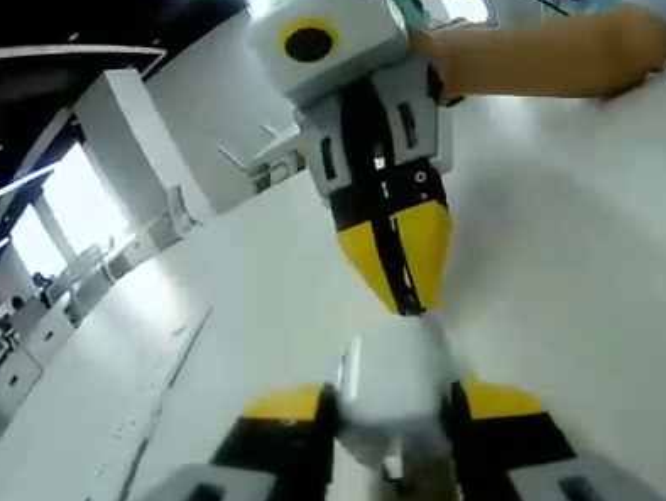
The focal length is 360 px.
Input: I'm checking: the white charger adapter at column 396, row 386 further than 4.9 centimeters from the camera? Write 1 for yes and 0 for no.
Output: 1
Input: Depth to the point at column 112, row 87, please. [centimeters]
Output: 329.0
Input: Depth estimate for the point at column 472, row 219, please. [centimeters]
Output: 23.2
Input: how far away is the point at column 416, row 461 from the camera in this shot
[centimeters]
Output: 10.3
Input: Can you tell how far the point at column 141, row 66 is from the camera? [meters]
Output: 3.996
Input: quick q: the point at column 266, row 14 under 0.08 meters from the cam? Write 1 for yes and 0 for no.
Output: 0
